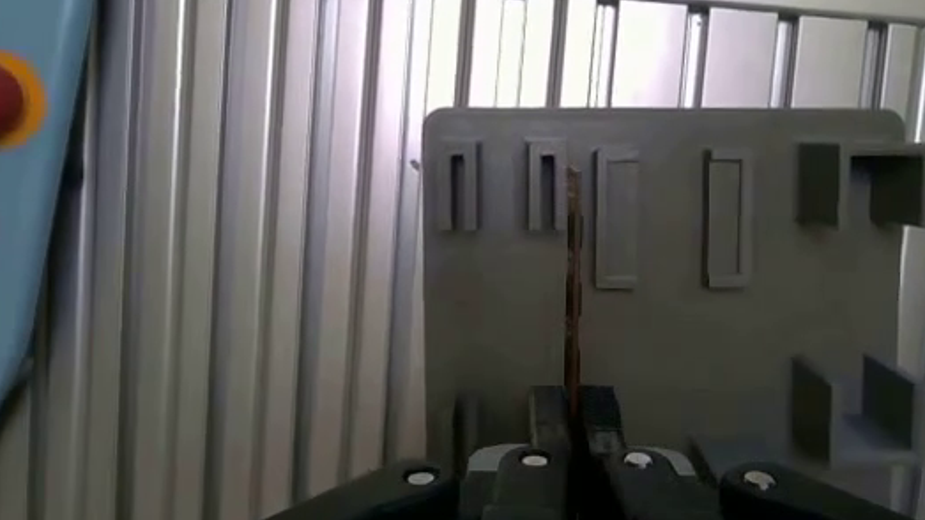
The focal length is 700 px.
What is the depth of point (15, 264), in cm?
27.4
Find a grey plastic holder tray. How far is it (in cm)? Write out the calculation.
Location: (741, 250)
Edge pixels: (425, 276), (897, 295)
Size in the image = √((897 − 425)² + (295 − 276)²) = 472 px
Physical size ≈ 20.6 cm
Distance = focal length × physical size / size in the image = 700 × 20.6 / 472 = 30.6 cm
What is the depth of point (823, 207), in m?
0.28
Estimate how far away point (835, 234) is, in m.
0.30
